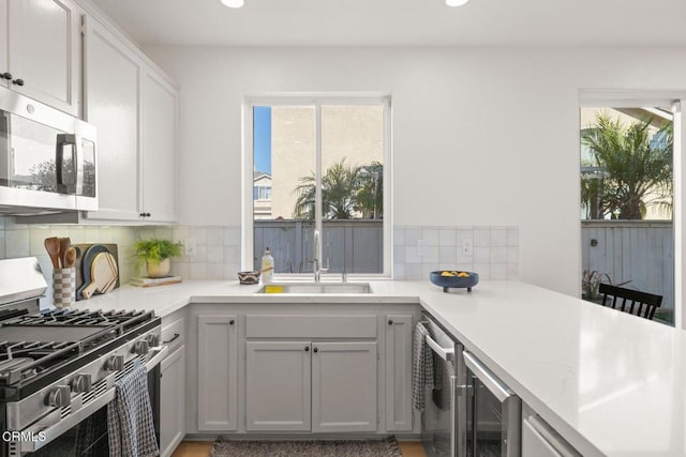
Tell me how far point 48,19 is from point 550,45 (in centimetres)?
287

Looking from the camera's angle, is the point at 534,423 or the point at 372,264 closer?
the point at 534,423

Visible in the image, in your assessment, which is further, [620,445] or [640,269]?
[640,269]

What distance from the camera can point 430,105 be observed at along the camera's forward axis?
2.92m

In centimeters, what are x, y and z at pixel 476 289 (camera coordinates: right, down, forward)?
(79, 36, 253)

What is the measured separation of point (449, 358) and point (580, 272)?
6.00 ft

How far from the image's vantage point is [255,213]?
10.2 ft

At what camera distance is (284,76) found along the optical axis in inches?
115

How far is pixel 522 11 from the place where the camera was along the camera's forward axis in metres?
2.46

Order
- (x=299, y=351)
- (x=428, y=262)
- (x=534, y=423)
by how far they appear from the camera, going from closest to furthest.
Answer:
(x=534, y=423), (x=299, y=351), (x=428, y=262)

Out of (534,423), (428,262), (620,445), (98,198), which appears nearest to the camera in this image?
(620,445)

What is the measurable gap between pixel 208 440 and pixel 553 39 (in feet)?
10.8

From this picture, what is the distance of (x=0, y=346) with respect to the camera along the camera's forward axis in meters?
1.29

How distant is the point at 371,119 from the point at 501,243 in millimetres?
1261

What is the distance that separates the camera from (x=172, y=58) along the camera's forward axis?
2918 millimetres

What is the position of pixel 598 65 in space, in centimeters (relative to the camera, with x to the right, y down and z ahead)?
(175, -112, 293)

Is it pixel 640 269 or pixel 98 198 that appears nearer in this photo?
pixel 98 198

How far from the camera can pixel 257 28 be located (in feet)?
8.71

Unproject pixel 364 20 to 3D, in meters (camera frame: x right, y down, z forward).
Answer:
(0.13, -1.25, 2.56)

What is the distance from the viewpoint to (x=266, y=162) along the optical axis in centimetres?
309

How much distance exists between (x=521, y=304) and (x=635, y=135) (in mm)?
1903

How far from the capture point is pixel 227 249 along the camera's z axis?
2.92m

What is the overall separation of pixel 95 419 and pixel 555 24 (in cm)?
307
